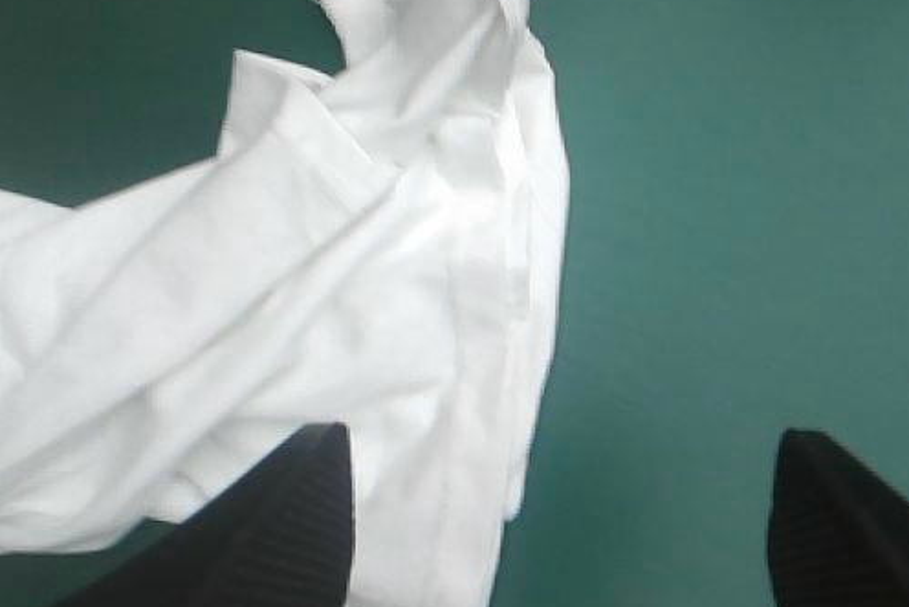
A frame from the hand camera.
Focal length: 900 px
**Question:** depth of the T-shirt located at (338, 277)
[centimetres]
**Answer:** Maybe 36.4 centimeters.

**Question:** For alignment with the T-shirt located at (338, 277), is a left correction of the hand required? Reply YES or NO.
**Answer:** YES.

